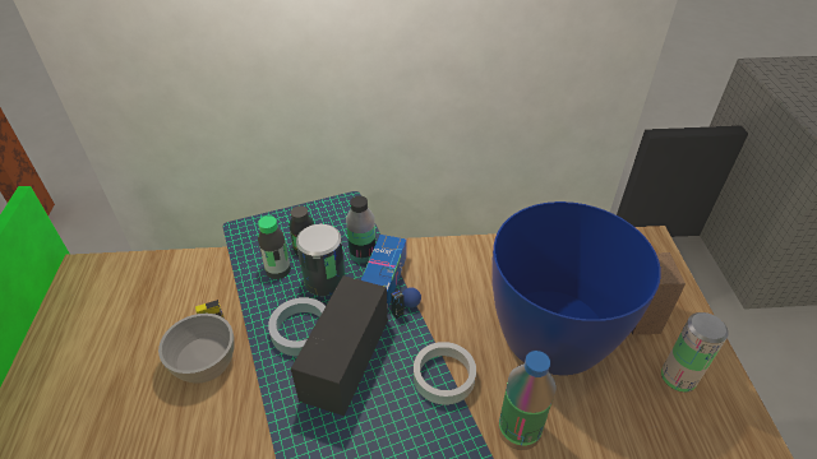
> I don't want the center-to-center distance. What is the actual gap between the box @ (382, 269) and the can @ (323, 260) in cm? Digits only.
3.8
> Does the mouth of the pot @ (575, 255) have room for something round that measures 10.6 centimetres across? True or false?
true
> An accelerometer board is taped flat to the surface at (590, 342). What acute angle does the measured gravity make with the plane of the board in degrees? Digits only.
6
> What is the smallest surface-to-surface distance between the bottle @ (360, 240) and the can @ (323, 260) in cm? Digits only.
3.1
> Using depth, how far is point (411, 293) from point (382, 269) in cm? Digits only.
6.7
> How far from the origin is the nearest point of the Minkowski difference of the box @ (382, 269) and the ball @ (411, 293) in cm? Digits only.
1.8
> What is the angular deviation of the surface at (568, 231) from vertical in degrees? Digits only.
7
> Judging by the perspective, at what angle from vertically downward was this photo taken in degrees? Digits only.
46
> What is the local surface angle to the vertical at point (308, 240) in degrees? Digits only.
90
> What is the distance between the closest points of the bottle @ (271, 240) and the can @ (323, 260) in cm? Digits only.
3.3
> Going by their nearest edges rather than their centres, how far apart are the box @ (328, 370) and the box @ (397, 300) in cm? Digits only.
1.4
